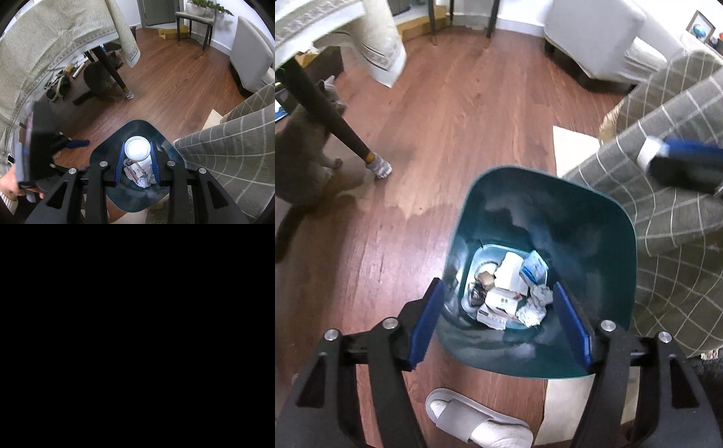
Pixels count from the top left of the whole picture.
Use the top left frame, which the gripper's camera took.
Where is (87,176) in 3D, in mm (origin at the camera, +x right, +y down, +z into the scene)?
(-38, 46, 64)

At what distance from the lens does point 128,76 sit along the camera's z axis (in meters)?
0.811

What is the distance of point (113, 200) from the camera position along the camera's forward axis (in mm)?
209

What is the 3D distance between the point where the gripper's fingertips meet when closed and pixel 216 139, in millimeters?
143

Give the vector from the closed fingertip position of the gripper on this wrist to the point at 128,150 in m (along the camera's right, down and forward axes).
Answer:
(-0.011, 0.004, -0.009)

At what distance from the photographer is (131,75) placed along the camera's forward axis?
812mm

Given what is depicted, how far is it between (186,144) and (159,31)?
5.136 feet

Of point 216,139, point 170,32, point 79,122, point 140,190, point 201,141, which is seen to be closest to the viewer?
point 216,139

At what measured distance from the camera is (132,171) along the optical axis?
455 mm

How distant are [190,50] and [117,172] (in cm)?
130.1

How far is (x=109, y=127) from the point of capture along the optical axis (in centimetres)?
62.5

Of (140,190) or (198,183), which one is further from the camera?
(140,190)

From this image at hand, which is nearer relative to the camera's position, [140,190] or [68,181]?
[68,181]

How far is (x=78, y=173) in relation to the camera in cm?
6.1

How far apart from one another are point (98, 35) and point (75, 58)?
0.338 feet

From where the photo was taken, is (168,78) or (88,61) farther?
(88,61)

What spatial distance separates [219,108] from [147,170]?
602 mm

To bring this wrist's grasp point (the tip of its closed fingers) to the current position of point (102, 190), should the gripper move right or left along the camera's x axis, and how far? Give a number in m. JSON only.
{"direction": "left", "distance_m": 0.022}

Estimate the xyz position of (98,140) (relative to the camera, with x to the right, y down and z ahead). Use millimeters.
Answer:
(-233, 149, 597)

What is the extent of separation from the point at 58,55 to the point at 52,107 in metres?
0.916

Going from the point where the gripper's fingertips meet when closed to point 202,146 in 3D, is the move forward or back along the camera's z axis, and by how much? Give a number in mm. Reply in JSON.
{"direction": "forward", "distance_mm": 66}

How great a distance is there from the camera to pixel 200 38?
0.964 meters

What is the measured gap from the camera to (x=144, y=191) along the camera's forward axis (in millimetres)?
404

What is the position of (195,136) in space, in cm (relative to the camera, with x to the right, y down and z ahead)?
(14.3, 5.0, 22.5)

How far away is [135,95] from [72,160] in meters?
0.625

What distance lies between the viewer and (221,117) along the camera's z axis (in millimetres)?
522

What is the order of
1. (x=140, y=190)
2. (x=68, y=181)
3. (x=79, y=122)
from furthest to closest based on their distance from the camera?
(x=79, y=122) → (x=140, y=190) → (x=68, y=181)
